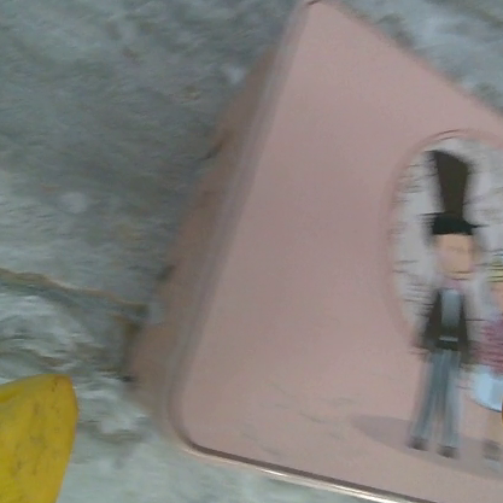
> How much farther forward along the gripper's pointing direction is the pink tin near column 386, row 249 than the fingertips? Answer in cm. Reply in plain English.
Counting only the direction the gripper points, the pink tin is ahead of the jaw tips by 9.1 cm.
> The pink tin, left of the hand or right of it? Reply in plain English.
To reach the pink tin, the hand has to go right.
